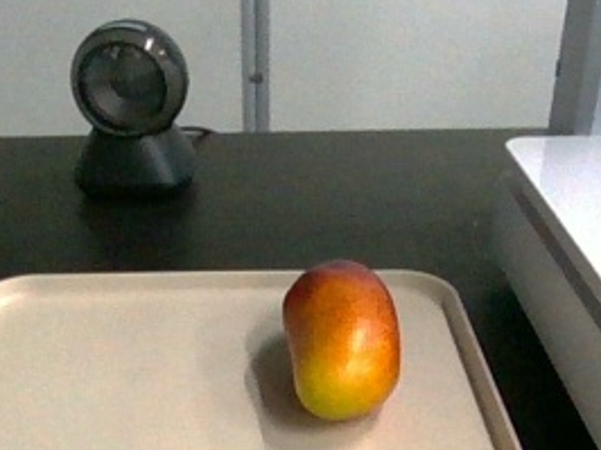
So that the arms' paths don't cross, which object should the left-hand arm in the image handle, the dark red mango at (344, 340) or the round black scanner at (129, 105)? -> The round black scanner
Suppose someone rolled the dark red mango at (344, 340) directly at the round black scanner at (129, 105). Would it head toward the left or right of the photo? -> Left
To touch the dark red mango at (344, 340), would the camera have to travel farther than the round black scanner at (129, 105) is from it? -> No
